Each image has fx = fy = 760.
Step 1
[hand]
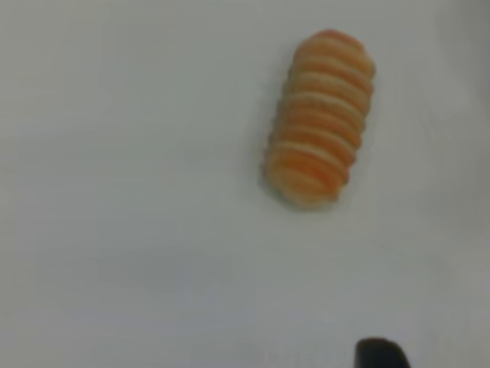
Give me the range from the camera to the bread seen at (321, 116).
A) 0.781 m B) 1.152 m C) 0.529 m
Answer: C)
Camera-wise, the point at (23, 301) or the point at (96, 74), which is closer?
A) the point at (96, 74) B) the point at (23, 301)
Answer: B)
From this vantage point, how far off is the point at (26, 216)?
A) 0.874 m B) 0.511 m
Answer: B)
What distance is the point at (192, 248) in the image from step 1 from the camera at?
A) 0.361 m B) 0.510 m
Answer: B)
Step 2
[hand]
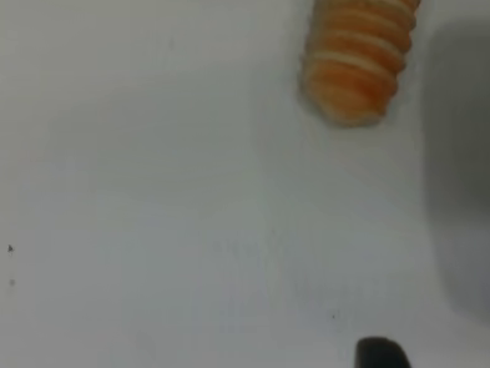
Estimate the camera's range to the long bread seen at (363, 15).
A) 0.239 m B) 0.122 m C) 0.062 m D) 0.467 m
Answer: D)
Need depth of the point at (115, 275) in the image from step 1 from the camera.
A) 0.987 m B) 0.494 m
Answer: B)
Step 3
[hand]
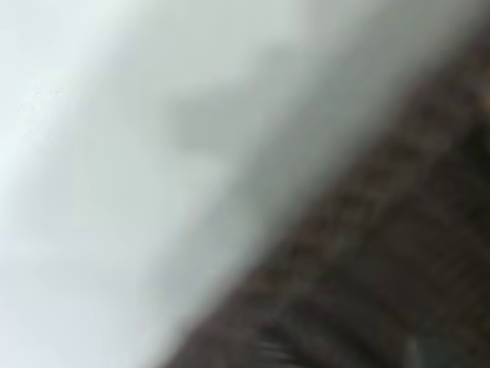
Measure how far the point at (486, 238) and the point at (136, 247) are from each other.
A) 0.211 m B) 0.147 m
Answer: B)
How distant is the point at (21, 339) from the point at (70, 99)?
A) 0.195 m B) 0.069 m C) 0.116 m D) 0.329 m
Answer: C)
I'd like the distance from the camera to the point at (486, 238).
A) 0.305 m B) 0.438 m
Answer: A)
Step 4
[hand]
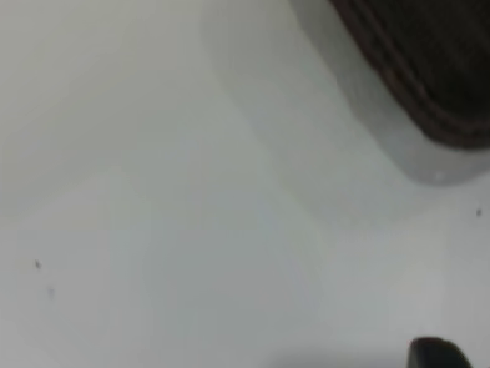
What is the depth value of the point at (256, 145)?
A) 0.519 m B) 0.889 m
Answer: A)
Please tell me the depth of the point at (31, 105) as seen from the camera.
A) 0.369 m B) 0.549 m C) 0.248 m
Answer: B)
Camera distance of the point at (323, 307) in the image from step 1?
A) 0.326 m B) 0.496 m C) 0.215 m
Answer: B)
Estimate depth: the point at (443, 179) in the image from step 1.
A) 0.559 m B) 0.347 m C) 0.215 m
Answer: A)
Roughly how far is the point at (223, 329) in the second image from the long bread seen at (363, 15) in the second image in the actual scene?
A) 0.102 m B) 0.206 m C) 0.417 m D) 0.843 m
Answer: B)
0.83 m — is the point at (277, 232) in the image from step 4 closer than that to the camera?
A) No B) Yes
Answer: B)
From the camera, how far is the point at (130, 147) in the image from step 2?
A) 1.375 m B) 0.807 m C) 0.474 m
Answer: C)
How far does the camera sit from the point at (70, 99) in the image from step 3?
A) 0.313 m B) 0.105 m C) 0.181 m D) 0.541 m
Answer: A)
